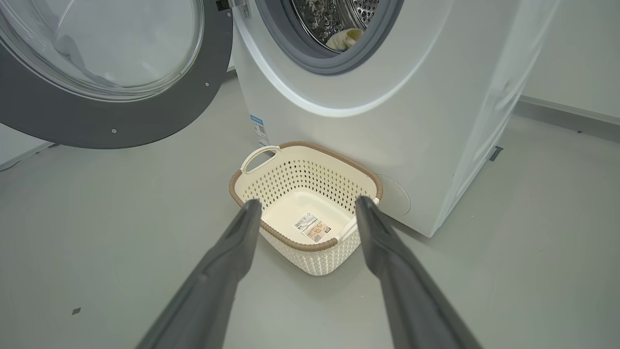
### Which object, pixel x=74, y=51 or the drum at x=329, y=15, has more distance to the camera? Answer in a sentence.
Comparing the drum at x=329, y=15 and pixel x=74, y=51, the more distant object is the drum at x=329, y=15.

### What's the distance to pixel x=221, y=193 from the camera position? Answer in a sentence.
Relative to the camera, pixel x=221, y=193 sits at a depth of 27.4 in.

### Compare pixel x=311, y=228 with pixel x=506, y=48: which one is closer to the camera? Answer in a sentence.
Between pixel x=311, y=228 and pixel x=506, y=48, the one closer to the camera is pixel x=506, y=48.

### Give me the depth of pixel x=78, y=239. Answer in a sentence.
From where the picture was taken, pixel x=78, y=239 is about 24.6 in away.

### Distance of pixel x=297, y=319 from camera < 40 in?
yes

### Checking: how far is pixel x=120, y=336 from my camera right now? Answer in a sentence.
The depth of pixel x=120, y=336 is 16.9 in.

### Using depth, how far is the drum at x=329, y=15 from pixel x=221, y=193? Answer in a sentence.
As the crow flies, the drum at x=329, y=15 to pixel x=221, y=193 is 21.0 in.

